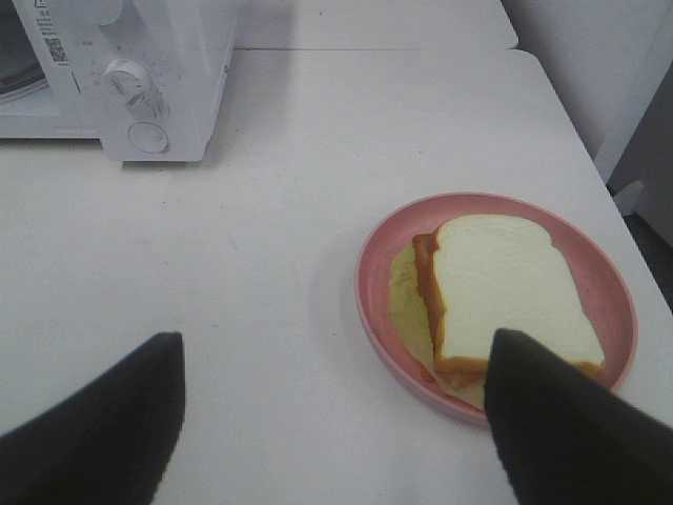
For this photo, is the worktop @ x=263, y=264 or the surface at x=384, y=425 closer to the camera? surface at x=384, y=425
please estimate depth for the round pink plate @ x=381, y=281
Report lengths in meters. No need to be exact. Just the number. 0.42
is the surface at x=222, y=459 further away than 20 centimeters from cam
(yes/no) yes
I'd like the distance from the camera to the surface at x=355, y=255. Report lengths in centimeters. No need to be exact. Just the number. 46
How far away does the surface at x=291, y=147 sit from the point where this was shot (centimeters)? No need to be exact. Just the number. 56
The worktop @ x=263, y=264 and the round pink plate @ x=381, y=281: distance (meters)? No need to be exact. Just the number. 0.11
